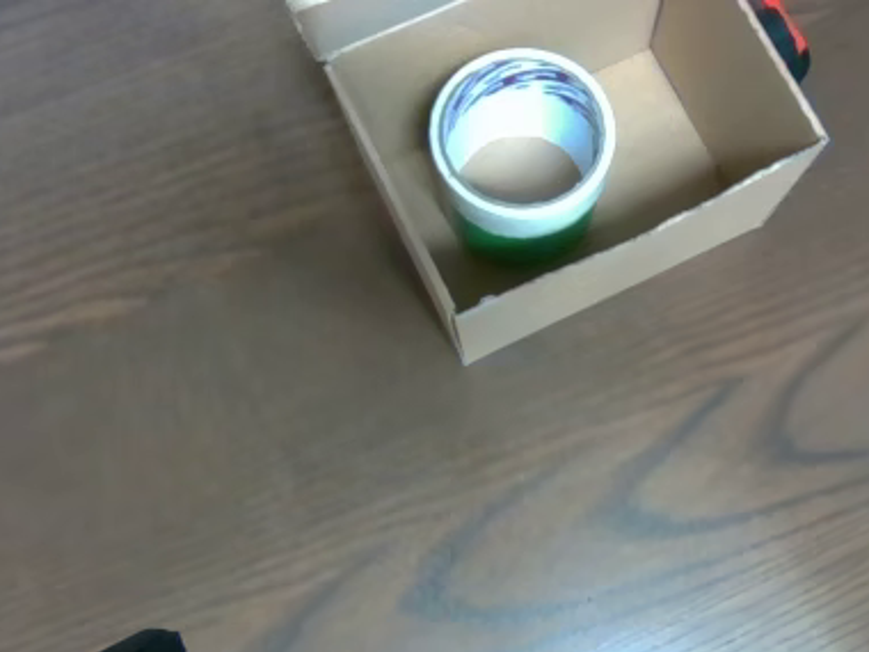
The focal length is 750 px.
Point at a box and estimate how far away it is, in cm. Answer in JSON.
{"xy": [723, 138], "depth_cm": 41.5}
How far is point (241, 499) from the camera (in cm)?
40.2
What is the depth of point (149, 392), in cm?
41.1
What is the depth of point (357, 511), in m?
0.40
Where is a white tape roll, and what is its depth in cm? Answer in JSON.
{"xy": [520, 92], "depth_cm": 38.8}
